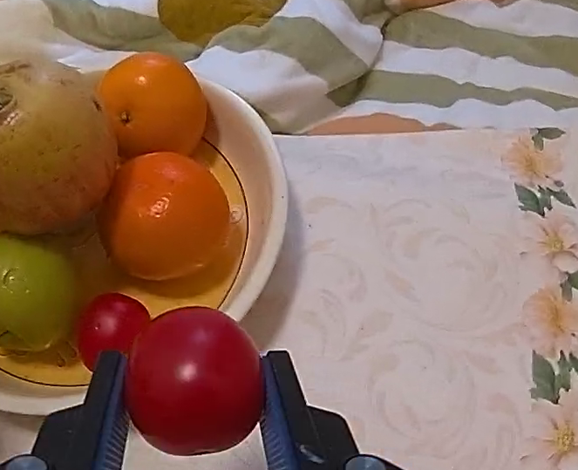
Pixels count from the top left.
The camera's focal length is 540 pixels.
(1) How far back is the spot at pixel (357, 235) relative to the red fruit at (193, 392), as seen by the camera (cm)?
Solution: 16.2
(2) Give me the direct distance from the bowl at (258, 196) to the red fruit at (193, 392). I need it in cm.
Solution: 16.0
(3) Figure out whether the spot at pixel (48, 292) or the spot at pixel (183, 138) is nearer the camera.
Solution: spot at pixel (48, 292)
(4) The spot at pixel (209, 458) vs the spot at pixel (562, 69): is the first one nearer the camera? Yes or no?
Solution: yes
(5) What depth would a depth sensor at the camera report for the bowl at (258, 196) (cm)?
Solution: 25.3
